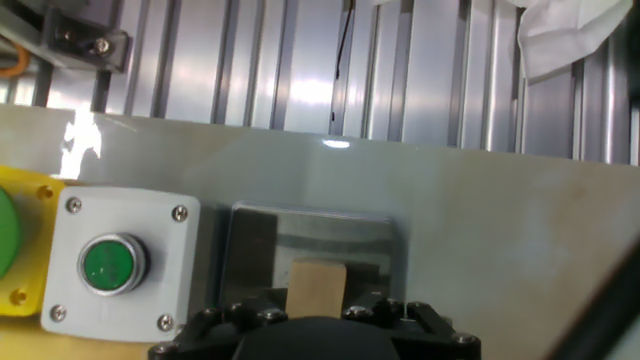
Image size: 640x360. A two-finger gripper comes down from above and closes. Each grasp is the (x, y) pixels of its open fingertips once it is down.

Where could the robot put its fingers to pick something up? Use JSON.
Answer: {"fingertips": [[111, 210], [122, 317]]}

